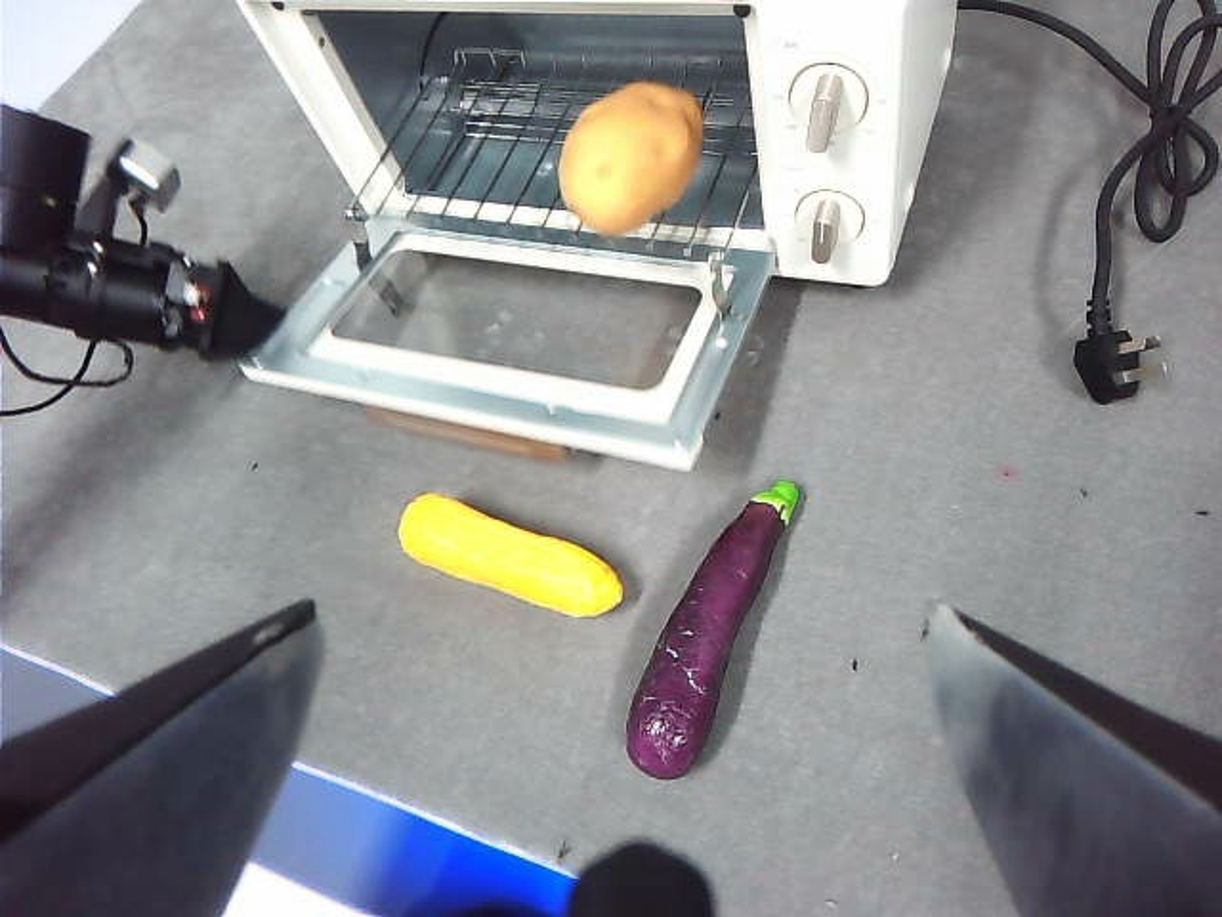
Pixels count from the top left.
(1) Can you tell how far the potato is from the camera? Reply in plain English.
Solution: Relative to the camera, the potato sits at a depth of 0.441 meters.
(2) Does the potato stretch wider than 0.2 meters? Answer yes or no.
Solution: No.
